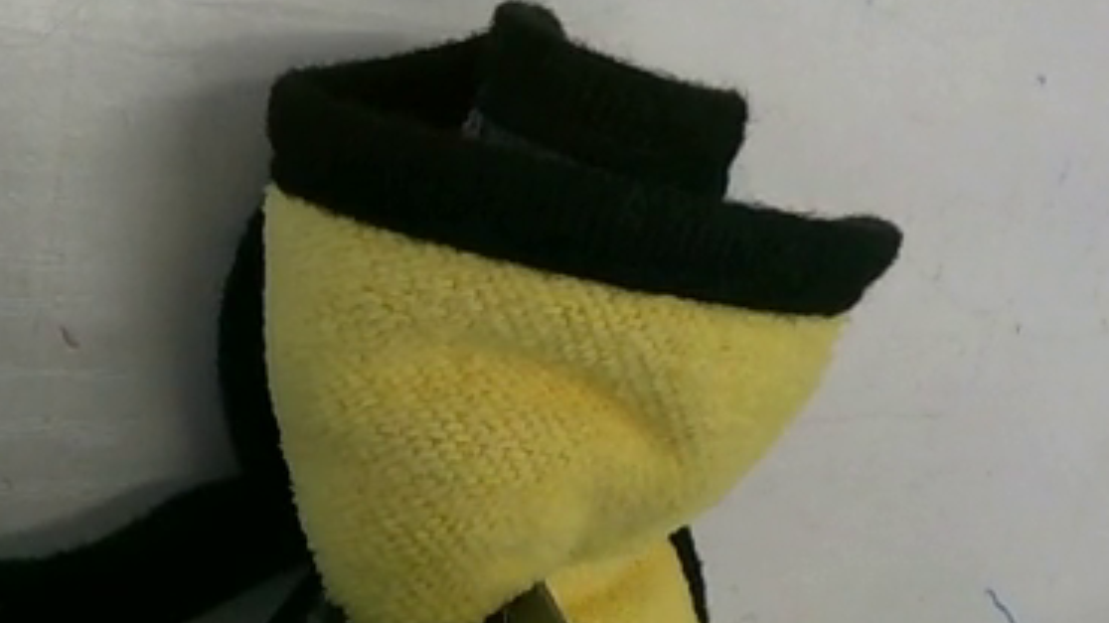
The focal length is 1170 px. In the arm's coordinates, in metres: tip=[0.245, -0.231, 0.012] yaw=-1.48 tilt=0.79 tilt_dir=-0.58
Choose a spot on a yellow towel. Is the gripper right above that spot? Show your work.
Yellow towel: pixel (520, 409)
Where the gripper would land: (395, 541)
Error right in the image ≈ -0.009 m, ignoring height (the point only appears right of the landing spot because of the viewpoint)
Error up in the image ≈ 0.030 m
Image right, in the arm's axes = (cos(yaw), sin(yaw)) = (cos(-1.48), sin(-1.48)) = (0.091, -0.996)
Image up, in the arm's axes = (-sin(yaw), cos(yaw)) = (0.996, 0.091)
Move = error right × image right + error up × image up = -0.009 × (0.091, -0.996) + 0.030 × (0.996, 0.091) = (0.029, 0.012) m
Goal = tip + move = (0.245, -0.231) + (0.029, 0.012) = (0.274, -0.219) m
Length of the move = √(0.029² + 0.012²) = 0.031 m
Lined up (within 0.02 m)? 0.031 ≥ 0.02, so no
